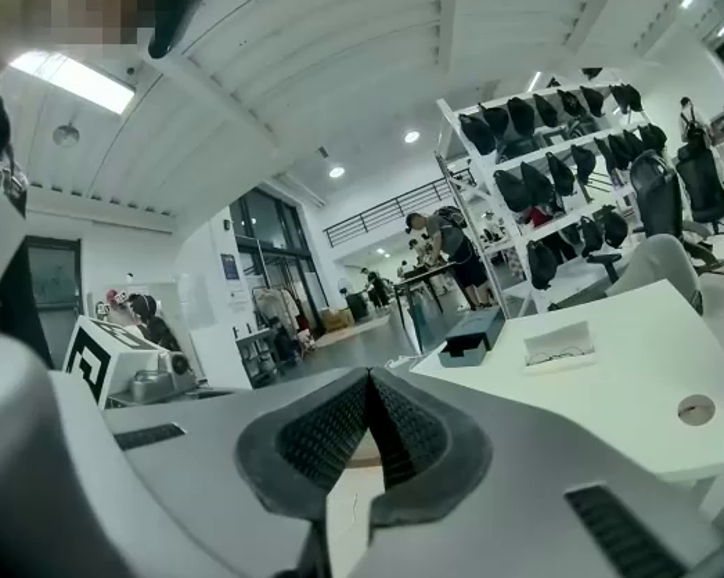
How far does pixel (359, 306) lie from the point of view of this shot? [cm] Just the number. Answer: 575.8
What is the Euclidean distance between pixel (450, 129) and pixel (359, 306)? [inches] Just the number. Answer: 195.2
